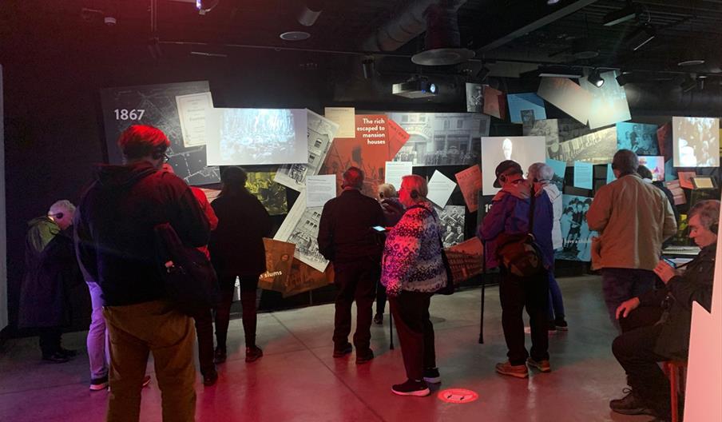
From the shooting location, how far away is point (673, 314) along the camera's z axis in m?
2.57

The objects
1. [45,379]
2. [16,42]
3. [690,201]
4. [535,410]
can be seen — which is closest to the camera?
[535,410]

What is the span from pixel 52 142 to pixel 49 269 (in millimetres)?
1540

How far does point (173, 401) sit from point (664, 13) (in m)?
6.53

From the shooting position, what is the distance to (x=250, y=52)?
18.9 ft

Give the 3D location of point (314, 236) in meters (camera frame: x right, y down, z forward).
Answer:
(-0.55, 0.30, 6.05)

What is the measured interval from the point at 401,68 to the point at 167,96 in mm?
2810

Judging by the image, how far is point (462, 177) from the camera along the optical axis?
22.6 feet

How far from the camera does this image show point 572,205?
7.32 metres

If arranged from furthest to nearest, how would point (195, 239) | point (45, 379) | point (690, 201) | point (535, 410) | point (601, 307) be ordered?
point (690, 201)
point (601, 307)
point (45, 379)
point (535, 410)
point (195, 239)

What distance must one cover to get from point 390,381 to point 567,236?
4571 mm

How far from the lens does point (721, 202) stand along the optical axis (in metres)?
1.31

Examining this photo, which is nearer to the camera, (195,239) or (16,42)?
(195,239)

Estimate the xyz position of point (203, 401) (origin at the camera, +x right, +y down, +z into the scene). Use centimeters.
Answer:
(-105, 127, 346)

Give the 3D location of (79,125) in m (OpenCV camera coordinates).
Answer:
(-2.80, -0.85, 5.15)

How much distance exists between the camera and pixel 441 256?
11.4 ft

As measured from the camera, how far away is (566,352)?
4.36 m

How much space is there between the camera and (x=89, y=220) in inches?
90.5

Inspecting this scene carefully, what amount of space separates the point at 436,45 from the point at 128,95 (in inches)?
122

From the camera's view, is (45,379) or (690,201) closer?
(45,379)

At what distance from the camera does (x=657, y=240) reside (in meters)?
3.69

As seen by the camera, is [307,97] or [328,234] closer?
[328,234]

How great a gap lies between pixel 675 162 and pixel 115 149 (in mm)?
7740
